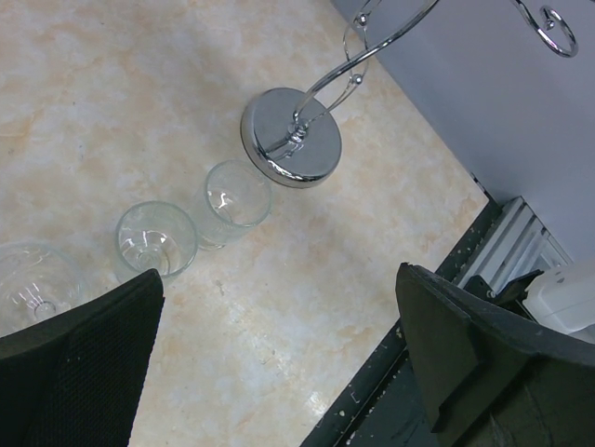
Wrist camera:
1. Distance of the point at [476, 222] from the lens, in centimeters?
The point at [476, 222] sits about 68.9 cm away.
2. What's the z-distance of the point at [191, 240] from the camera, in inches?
Its depth is about 14.1 in.
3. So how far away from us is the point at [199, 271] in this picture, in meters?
Estimated at 0.451 m.
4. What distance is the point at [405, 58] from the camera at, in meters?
About 0.714 m from the camera.
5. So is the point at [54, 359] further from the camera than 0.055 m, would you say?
yes
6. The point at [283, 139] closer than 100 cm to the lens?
yes
